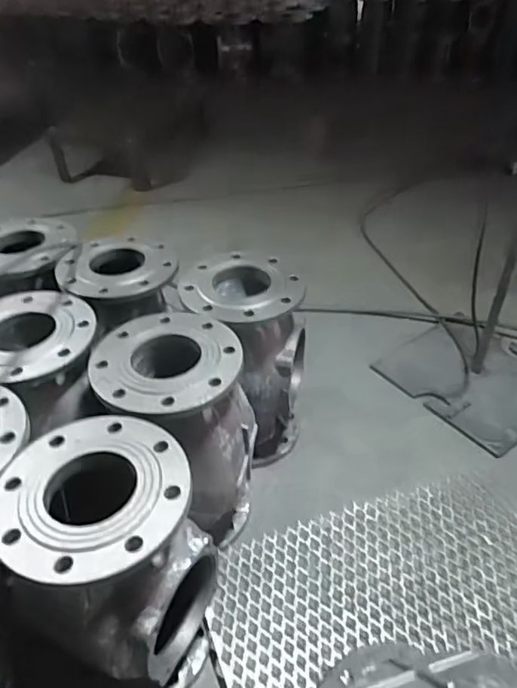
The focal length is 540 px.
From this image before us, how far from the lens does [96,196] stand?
221.1 cm

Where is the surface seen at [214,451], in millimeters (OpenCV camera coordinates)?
(-64, 155, 780)

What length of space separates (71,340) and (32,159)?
172.2 cm

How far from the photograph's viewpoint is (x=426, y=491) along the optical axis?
3.245 ft

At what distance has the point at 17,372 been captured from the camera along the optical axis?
0.766m

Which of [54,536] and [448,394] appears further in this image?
[448,394]

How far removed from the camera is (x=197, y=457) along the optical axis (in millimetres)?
755

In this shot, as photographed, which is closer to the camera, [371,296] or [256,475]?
[256,475]

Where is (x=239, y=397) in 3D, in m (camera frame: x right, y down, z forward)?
(-0.030, 0.084, 0.852)

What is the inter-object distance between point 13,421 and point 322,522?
0.540 metres

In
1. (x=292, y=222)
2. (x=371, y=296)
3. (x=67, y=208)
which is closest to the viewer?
(x=371, y=296)

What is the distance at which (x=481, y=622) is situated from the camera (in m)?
0.840

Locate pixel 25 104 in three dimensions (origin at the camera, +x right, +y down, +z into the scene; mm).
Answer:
(-955, -983, 2213)

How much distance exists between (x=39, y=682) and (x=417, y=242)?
1.596m

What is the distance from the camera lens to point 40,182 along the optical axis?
222.7 centimetres

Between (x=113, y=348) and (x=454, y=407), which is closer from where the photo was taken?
(x=113, y=348)

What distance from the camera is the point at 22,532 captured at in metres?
0.560

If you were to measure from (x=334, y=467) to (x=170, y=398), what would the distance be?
0.469m

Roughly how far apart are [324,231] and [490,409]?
0.910 m

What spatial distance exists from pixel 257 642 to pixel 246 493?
262 mm

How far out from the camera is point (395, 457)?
42.20 inches

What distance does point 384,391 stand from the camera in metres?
1.243

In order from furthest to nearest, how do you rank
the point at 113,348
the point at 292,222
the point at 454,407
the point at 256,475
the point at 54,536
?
the point at 292,222, the point at 454,407, the point at 256,475, the point at 113,348, the point at 54,536
